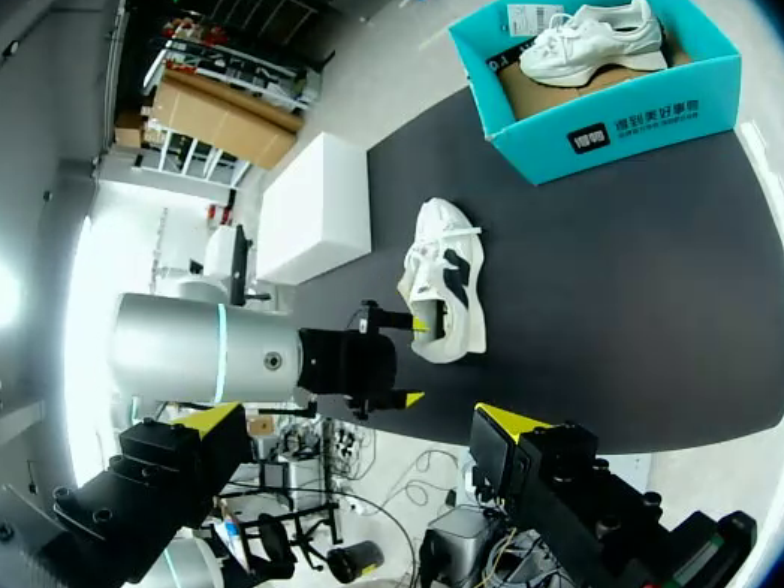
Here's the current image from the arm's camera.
If the image were displayed upside down on a monitor, which of the shoe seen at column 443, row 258 or the teal shoebox would a viewer see further down the screen? -> The teal shoebox.
Facing the same way as the lens, would the teal shoebox be off to your left or right? -> Right.
